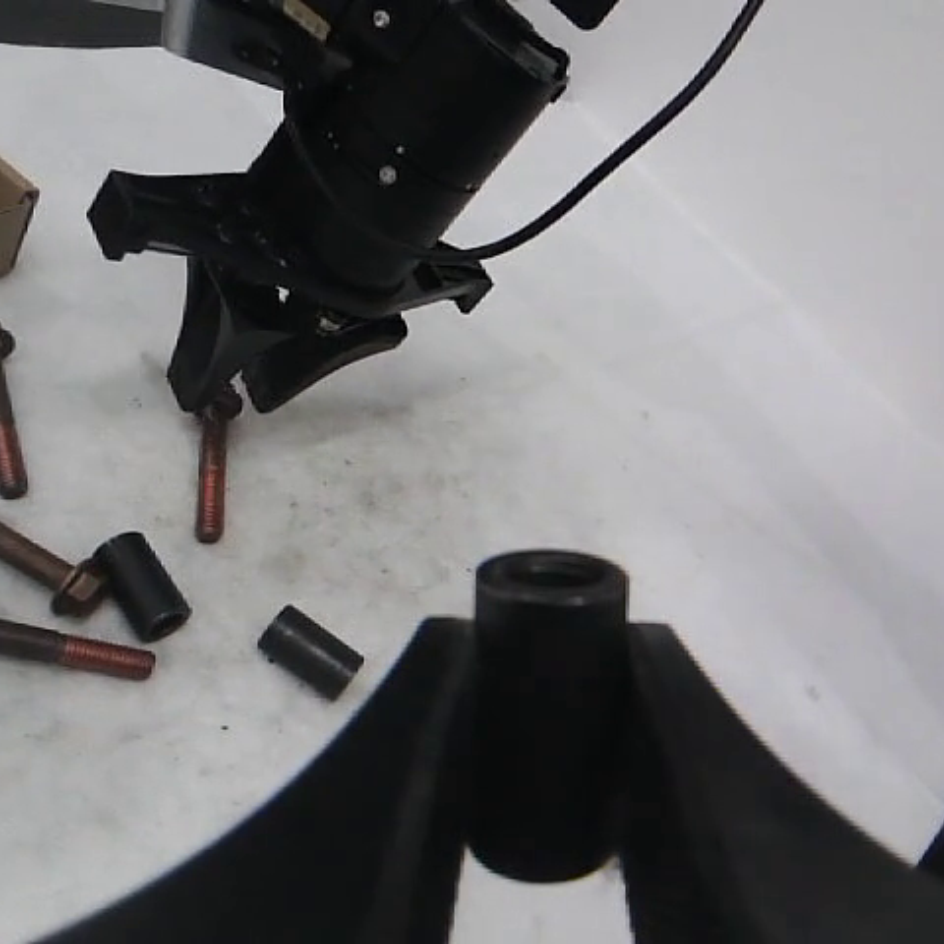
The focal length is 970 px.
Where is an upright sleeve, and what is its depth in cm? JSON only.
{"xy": [549, 718], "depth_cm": 10.3}
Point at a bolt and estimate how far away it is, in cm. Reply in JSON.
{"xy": [211, 472], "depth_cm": 36.5}
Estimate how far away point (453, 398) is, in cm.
48.7
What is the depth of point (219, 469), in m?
0.37
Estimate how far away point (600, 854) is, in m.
0.11
